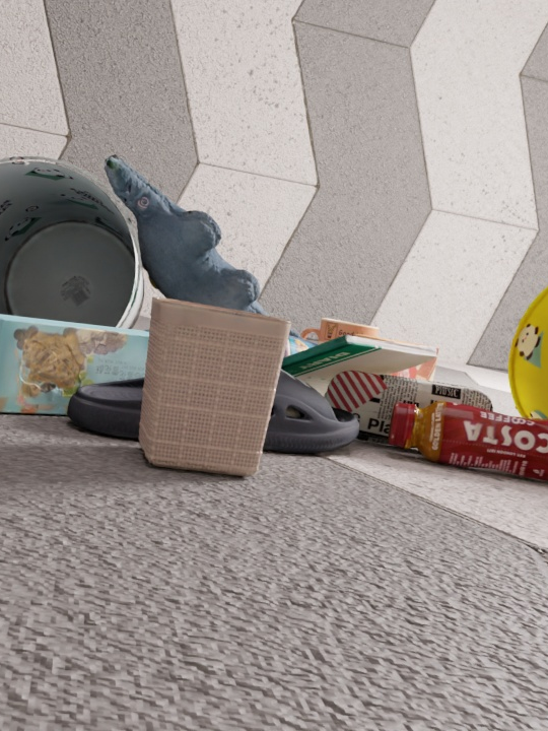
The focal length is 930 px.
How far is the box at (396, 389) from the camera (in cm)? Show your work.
Opposite edges: (325, 395), (491, 410)
Real size: about 16.1 cm
Size in pixels = sqrt((491 - 325)^2 + (410 - 395)^2) = 167 px
Depth = focal length * real size / size in pixels = 930 * 16.1 / 167 = 89.7 cm
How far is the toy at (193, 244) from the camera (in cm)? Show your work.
Opposite edges: (114, 155), (223, 308)
Real size: about 24.2 cm
Size in pixels = sqrt((223 - 114)^2 + (308 - 155)^2) = 188 px
Depth = focal length * real size / size in pixels = 930 * 24.2 / 188 = 119.7 cm
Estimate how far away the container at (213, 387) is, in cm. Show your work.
Opposite edges: (220, 307), (192, 471)
Real size: about 11.7 cm
Size in pixels = sqrt((220 - 192)^2 + (471 - 307)^2) = 166 px
Depth = focal length * real size / size in pixels = 930 * 11.7 / 166 = 65.5 cm
